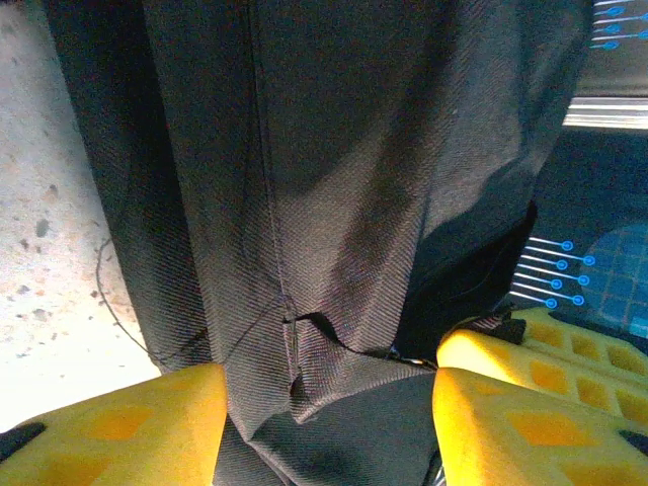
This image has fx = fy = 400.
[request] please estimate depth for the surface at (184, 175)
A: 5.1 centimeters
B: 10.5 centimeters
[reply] B
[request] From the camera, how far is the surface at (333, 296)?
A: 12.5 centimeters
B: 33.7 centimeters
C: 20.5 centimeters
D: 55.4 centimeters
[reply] A
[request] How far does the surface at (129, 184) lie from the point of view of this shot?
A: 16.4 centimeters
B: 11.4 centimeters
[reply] B
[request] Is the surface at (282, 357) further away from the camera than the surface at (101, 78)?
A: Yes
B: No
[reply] A
